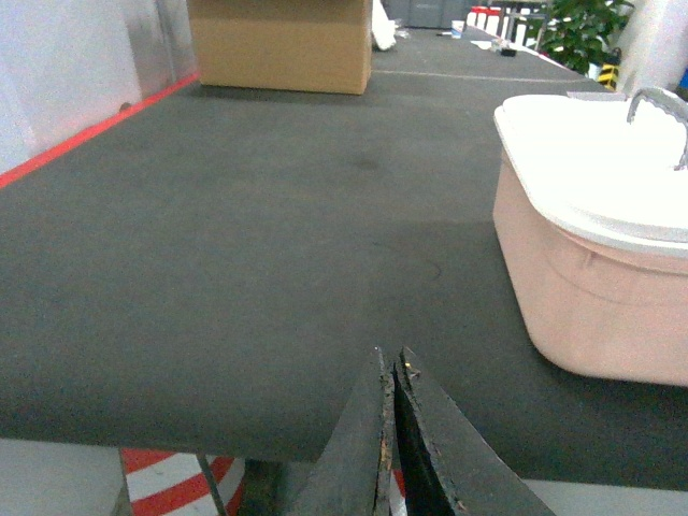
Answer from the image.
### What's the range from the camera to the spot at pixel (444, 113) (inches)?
Approximately 41.8 inches.

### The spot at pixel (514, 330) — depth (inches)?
Approximately 16.1 inches.

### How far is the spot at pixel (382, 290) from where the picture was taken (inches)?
Approximately 18.0 inches.

